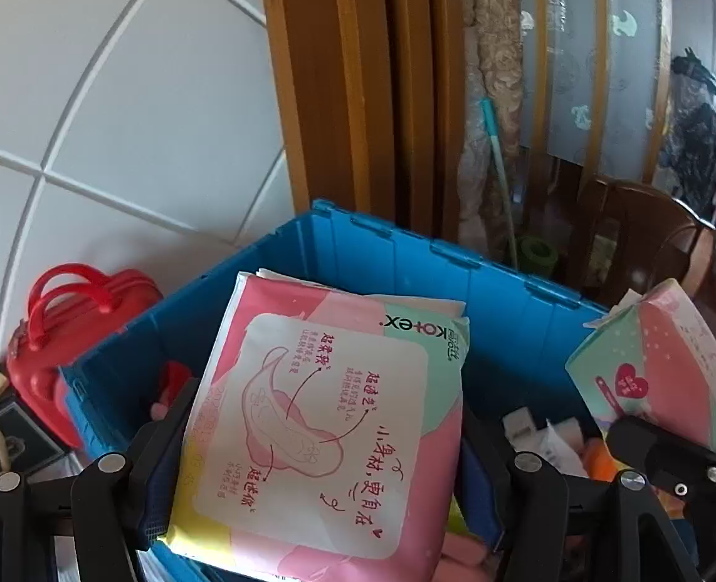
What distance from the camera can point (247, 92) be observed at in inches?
25.32

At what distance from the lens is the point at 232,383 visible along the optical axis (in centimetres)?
9.1

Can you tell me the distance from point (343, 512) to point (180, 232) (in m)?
0.705

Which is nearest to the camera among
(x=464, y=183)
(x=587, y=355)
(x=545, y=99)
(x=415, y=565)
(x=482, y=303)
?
(x=415, y=565)

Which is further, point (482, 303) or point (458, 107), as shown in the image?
point (458, 107)

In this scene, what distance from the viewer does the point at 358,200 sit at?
2.645 ft

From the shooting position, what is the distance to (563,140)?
116.9 centimetres

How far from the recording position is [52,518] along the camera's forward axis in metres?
0.053

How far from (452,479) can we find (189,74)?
0.695 m

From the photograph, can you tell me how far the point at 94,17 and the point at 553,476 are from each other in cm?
71.0

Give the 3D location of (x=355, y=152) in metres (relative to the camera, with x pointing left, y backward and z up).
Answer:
(0.002, -0.741, 0.275)

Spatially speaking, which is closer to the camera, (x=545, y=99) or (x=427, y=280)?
(x=427, y=280)

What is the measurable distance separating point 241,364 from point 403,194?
85.0 cm

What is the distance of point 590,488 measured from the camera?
71 millimetres

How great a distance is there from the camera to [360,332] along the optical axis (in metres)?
0.101

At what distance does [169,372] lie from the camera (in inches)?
14.91

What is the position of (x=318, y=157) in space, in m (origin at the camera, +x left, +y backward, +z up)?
(0.071, -0.694, 0.251)

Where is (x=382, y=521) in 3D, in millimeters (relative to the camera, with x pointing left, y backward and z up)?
(-7, -75, -51)

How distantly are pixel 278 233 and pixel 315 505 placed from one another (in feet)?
1.501

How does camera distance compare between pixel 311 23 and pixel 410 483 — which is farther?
pixel 311 23

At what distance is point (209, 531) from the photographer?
0.070 metres

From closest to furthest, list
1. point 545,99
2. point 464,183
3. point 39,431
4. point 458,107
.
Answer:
point 39,431 < point 458,107 < point 464,183 < point 545,99
